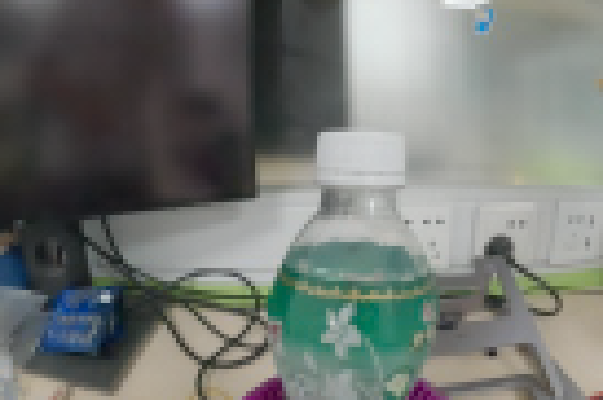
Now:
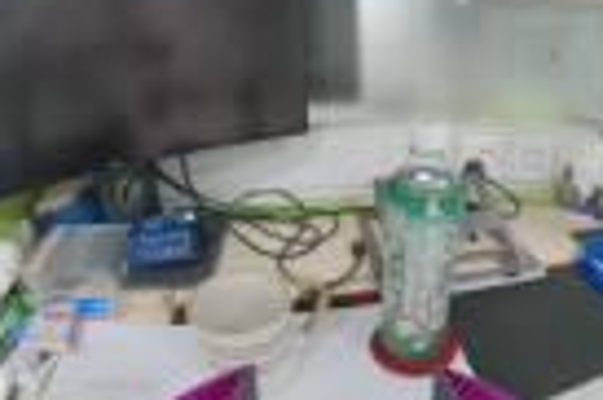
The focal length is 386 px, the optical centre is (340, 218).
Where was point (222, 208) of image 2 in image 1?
[161, 288]
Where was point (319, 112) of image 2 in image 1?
[293, 169]
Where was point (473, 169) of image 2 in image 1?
[497, 250]
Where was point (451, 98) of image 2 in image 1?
[468, 152]
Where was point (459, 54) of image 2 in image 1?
[479, 91]
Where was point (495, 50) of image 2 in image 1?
[527, 85]
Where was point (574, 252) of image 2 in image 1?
out of view
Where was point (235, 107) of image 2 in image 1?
[157, 159]
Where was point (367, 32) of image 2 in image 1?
[351, 62]
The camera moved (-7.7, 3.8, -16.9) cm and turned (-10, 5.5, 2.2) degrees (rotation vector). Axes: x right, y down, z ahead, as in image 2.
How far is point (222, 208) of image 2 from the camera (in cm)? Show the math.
Match in image 1: (161, 288)
Lens distortion: too large to triangulate
Depth by eye ≈ 60.7 cm
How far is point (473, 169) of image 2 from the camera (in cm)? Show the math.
Match in image 1: (497, 250)
Lens distortion: too large to triangulate
Depth by eye ≈ 61.0 cm
